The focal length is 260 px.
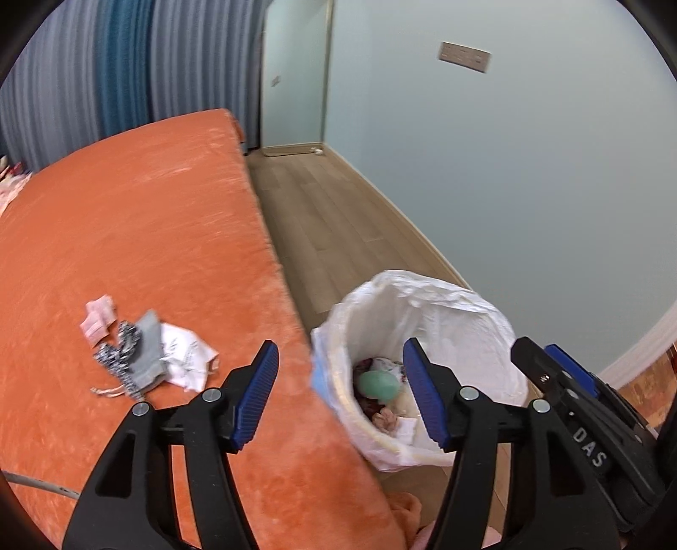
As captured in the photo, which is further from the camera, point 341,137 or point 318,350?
point 341,137

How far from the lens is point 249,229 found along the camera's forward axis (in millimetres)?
427

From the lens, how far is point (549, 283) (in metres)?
0.648

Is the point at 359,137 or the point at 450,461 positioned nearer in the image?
the point at 450,461

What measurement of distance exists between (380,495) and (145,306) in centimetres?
36.7

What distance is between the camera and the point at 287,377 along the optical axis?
0.261m

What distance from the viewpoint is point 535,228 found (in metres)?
0.659

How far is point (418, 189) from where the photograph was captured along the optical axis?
1129 millimetres

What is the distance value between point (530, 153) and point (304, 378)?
2.862ft

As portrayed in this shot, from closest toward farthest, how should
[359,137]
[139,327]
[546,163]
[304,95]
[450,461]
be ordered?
[450,461]
[139,327]
[546,163]
[359,137]
[304,95]

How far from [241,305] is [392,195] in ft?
3.850

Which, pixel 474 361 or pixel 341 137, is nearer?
pixel 474 361

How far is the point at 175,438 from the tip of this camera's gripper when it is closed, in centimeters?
9.0

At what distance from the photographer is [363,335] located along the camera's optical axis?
378 millimetres

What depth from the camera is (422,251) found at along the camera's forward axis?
1185 mm

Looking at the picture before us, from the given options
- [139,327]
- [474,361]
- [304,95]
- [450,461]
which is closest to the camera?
[450,461]

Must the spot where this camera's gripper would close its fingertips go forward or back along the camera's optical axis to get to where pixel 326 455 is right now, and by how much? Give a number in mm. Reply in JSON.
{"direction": "forward", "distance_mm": 78}

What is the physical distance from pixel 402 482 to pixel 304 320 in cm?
61.8

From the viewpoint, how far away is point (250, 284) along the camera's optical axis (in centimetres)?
33.9

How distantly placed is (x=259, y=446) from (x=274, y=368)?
0.162 meters

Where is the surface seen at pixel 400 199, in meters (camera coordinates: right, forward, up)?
(0.313, 1.262, 0.386)

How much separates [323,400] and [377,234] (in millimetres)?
1070

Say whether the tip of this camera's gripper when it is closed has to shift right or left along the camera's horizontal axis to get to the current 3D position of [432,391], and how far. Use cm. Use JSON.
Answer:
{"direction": "right", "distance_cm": 3.2}

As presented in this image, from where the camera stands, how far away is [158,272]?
0.325m

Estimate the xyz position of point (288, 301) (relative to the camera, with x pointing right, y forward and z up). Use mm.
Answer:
(-68, 347, -36)

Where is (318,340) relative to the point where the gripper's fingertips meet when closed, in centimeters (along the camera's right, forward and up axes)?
(-2.3, 16.8, -4.1)

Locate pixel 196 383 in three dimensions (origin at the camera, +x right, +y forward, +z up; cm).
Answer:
(-14.8, 22.5, -11.3)
